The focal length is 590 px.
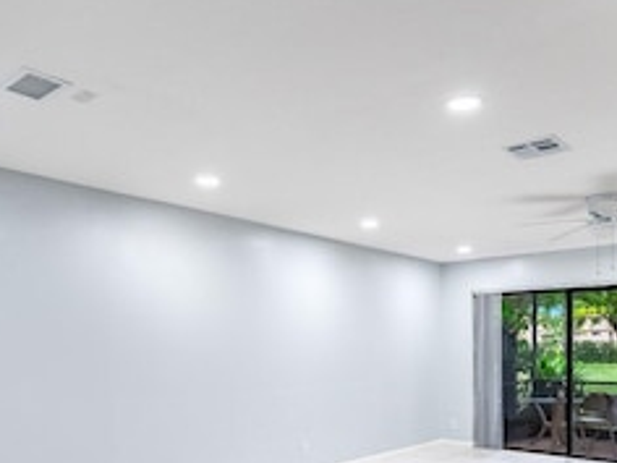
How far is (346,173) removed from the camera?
427 centimetres

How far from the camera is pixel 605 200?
15.2 ft

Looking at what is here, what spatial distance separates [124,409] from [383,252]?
3897 mm

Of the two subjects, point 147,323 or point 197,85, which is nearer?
point 197,85

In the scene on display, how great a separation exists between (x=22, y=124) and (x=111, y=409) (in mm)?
2143

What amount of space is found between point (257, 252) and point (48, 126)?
2.59m

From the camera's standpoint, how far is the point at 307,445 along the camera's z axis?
19.4ft

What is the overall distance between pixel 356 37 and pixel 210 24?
57cm

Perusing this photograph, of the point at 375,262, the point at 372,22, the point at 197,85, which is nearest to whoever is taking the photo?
the point at 372,22

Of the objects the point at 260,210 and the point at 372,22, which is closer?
the point at 372,22

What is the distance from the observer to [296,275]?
6164 millimetres

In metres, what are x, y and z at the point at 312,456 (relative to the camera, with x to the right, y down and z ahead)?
(0.06, 2.46, 5.94)

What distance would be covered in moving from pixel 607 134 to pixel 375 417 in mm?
4462

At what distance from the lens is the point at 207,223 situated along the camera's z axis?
5.44 m

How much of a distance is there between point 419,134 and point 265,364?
3036 mm

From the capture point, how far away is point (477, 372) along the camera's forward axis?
757 cm

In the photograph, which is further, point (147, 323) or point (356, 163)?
point (147, 323)

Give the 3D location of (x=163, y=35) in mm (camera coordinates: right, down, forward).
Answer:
(-560, -722, 2570)

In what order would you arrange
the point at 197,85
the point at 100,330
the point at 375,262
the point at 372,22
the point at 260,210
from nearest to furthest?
the point at 372,22
the point at 197,85
the point at 100,330
the point at 260,210
the point at 375,262

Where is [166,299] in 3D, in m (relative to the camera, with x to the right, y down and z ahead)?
(-1.18, 0.63, 4.97)

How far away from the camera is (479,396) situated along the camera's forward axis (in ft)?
24.6

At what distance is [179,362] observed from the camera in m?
4.94

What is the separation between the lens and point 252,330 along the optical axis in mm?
5612
